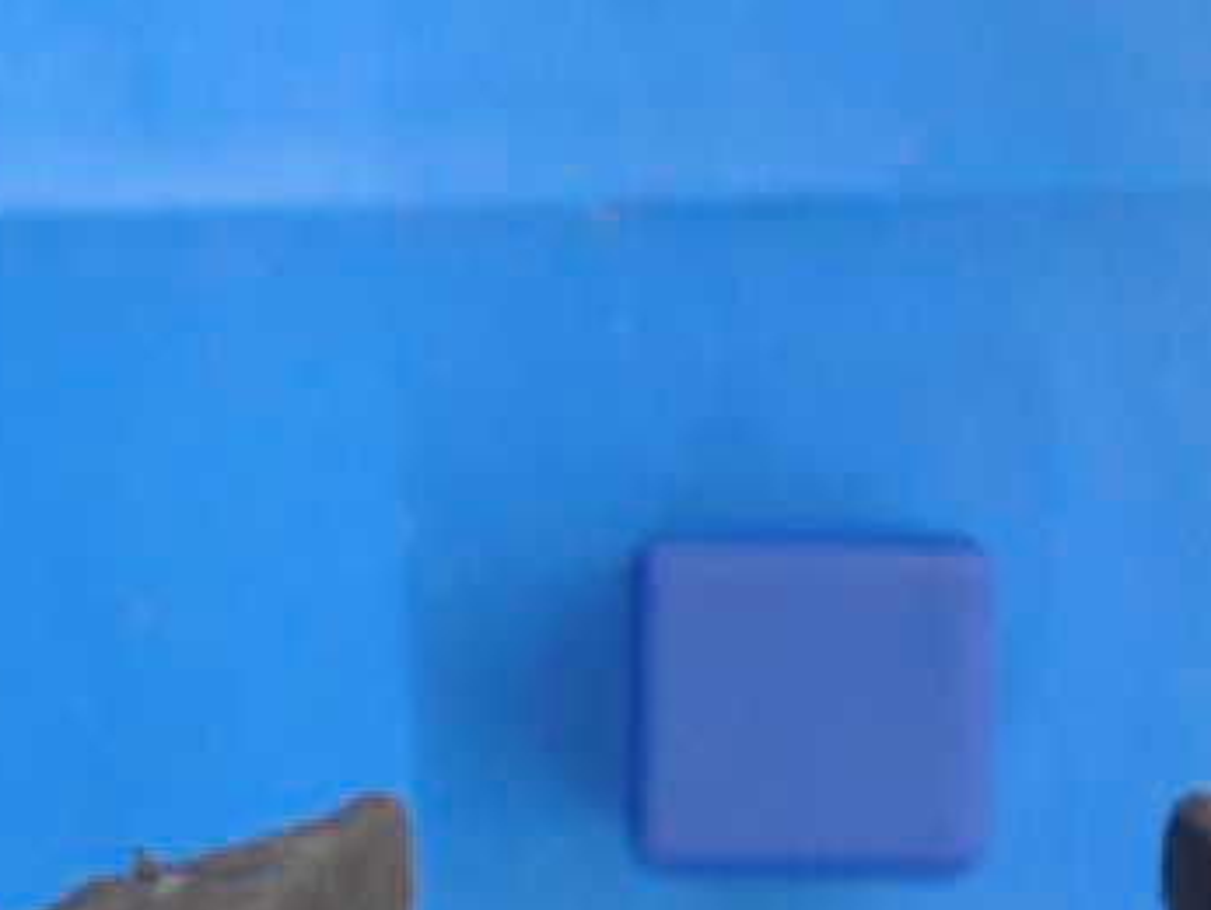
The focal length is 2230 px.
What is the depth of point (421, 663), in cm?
28.5
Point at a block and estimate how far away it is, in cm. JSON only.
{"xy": [806, 673], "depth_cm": 24.5}
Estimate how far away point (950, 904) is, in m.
0.29
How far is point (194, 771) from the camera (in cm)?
28.5
